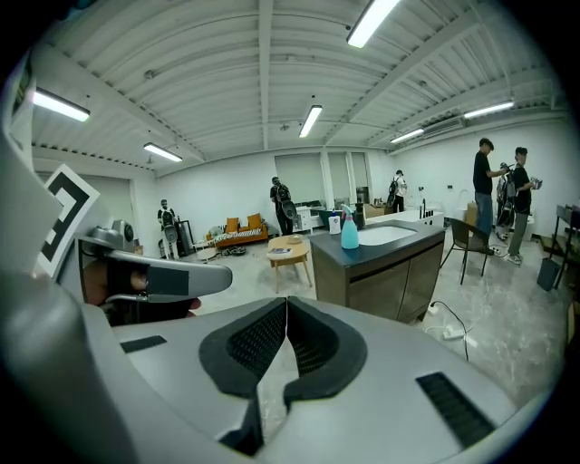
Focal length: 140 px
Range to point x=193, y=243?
3.67 m
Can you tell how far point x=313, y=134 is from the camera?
3.50 m
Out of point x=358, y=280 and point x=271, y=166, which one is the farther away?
point x=271, y=166
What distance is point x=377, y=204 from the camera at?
4.28 m
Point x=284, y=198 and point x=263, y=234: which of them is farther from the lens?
point x=263, y=234
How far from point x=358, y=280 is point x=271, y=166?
4.12 m
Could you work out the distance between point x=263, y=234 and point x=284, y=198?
1.13 m
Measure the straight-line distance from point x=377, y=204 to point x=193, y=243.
6.21 m
